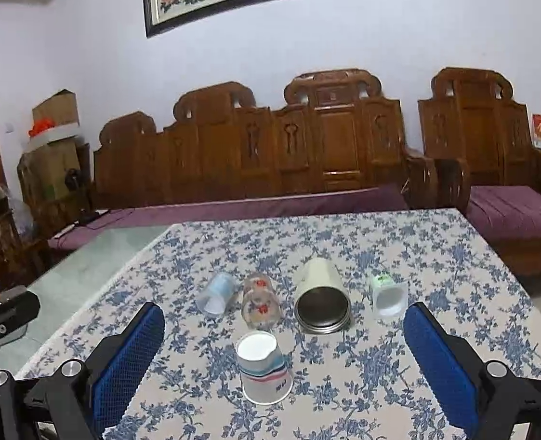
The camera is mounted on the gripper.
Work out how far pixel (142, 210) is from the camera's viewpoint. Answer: ~5.7 feet
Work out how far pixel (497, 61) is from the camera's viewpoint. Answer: ~3.7 feet
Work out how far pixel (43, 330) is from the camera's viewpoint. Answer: ~1.7 feet
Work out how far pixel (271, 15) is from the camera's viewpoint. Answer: ~4.6 feet
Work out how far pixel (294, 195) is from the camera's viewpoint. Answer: ~5.0 feet
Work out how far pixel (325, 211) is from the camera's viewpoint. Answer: ~4.2 feet
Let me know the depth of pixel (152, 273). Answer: ~2.4 feet
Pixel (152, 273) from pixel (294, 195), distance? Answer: ~3.1 feet
